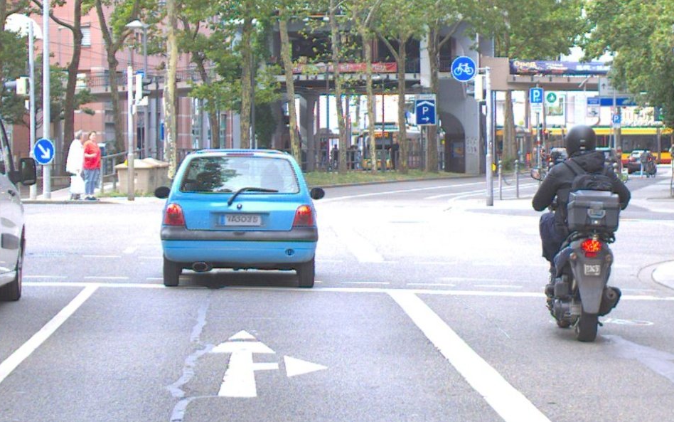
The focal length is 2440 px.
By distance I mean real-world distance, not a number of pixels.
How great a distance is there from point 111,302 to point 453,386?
768 centimetres

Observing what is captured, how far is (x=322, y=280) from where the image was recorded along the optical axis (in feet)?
84.7

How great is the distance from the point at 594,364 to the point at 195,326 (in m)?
3.97

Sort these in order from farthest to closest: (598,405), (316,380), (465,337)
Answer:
(465,337), (316,380), (598,405)

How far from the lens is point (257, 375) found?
1569cm

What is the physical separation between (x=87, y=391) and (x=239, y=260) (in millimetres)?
9141

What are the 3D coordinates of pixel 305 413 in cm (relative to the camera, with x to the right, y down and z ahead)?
(-18, 112, 1363)

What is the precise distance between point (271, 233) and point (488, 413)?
10.2 meters

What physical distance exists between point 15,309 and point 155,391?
4813 millimetres

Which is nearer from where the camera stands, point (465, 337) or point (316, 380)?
point (316, 380)

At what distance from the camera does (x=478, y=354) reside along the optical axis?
57.3 ft

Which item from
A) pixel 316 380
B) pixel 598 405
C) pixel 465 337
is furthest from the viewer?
pixel 465 337

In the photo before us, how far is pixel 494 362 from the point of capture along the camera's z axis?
16.9 metres

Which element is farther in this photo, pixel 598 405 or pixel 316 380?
pixel 316 380

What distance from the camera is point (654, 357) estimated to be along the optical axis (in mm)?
17476

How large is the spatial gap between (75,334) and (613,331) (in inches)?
165

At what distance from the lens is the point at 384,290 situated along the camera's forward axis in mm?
24457

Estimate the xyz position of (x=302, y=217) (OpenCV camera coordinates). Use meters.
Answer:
(-0.34, 0.06, 23.79)

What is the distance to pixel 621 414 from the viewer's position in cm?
1384

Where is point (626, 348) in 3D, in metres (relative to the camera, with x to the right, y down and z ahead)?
(2.09, 0.99, 17.63)

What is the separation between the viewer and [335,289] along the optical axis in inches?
958

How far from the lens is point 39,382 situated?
15084mm
